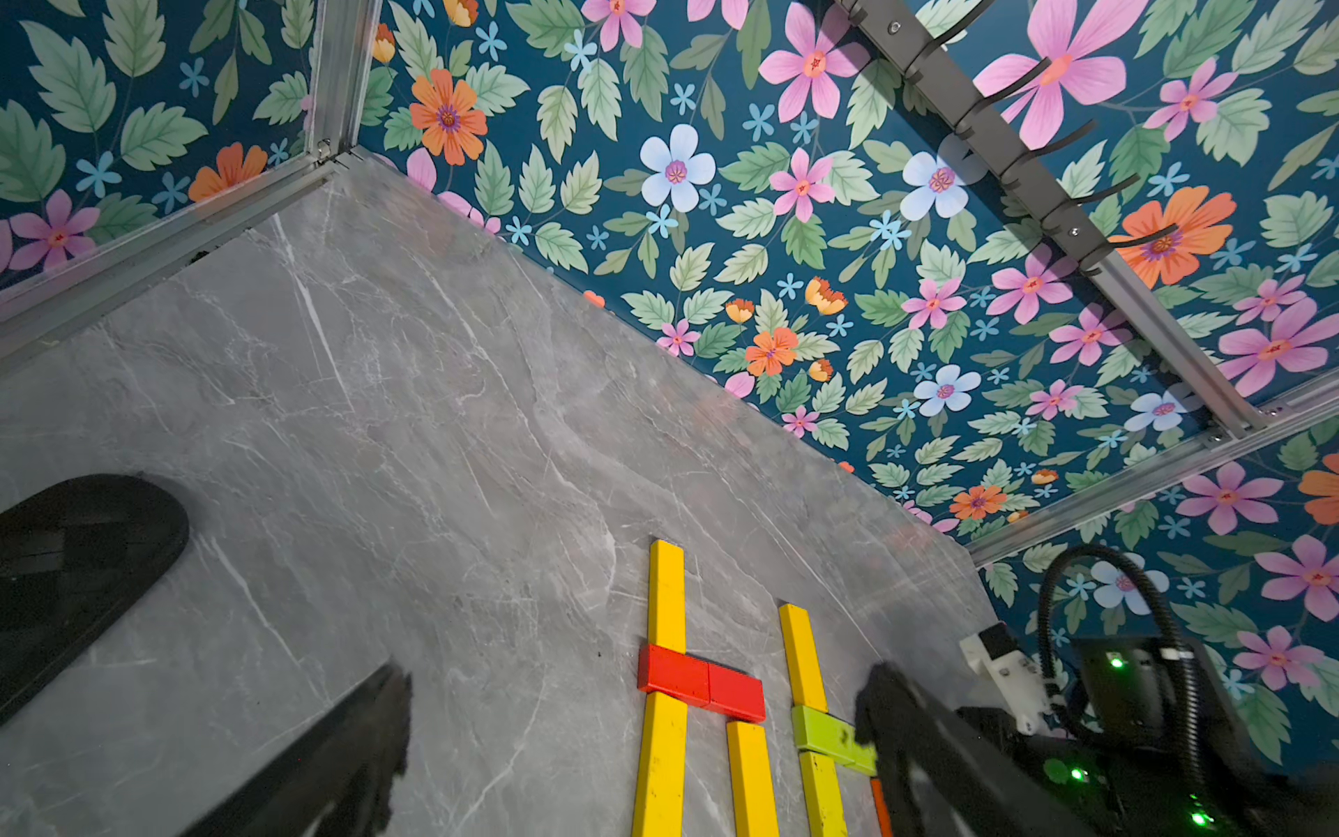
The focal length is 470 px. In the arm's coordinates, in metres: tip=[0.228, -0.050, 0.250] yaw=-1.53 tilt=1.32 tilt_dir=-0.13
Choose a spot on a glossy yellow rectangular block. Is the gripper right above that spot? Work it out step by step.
Glossy yellow rectangular block: at (657, 809)
Spot straight below the gripper: below the picture
Gap right in the picture ≈ 0.160 m
Gap up in the picture ≈ 0.022 m
Picture right, in the arm's axes = (cos(yaw), sin(yaw)) = (cos(-1.53), sin(-1.53)) = (0.041, -0.999)
Picture up, in the arm's axes = (-sin(yaw), cos(yaw)) = (0.999, 0.041)
Move = gap right × picture right + gap up × picture up = 0.160 × (0.041, -0.999) + 0.022 × (0.999, 0.041) = (0.029, -0.159) m
Goal = tip + move = (0.228, -0.050) + (0.029, -0.159) = (0.257, -0.209) m
Length of the move = √(0.029² + (-0.159)²) = 0.162 m
Lined up (within 0.02 m)? 0.162 ≥ 0.02, so no
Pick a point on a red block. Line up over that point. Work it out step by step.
Red block: at (671, 672)
Spot straight below the gripper: below the picture
Gap right in the picture ≈ 0.170 m
Gap up in the picture ≈ 0.101 m
Picture right, in the arm's axes = (cos(yaw), sin(yaw)) = (cos(-1.53), sin(-1.53)) = (0.041, -0.999)
Picture up, in the arm's axes = (-sin(yaw), cos(yaw)) = (0.999, 0.041)
Move = gap right × picture right + gap up × picture up = 0.170 × (0.041, -0.999) + 0.101 × (0.999, 0.041) = (0.108, -0.166) m
Goal = tip + move = (0.228, -0.050) + (0.108, -0.166) = (0.336, -0.216) m
Length of the move = √(0.108² + (-0.166)²) = 0.198 m
Lined up before moving (within 0.02 m)? 0.198 ≥ 0.02, so no
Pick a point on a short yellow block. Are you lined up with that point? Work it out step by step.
Short yellow block: at (667, 626)
Spot straight below the gripper: below the picture
Gap right in the picture ≈ 0.167 m
Gap up in the picture ≈ 0.134 m
Picture right, in the arm's axes = (cos(yaw), sin(yaw)) = (cos(-1.53), sin(-1.53)) = (0.041, -0.999)
Picture up, in the arm's axes = (-sin(yaw), cos(yaw)) = (0.999, 0.041)
Move = gap right × picture right + gap up × picture up = 0.167 × (0.041, -0.999) + 0.134 × (0.999, 0.041) = (0.141, -0.161) m
Goal = tip + move = (0.228, -0.050) + (0.141, -0.161) = (0.369, -0.211) m
Length of the move = √(0.141² + (-0.161)²) = 0.214 m
Lined up (within 0.02 m)? 0.214 ≥ 0.02, so no
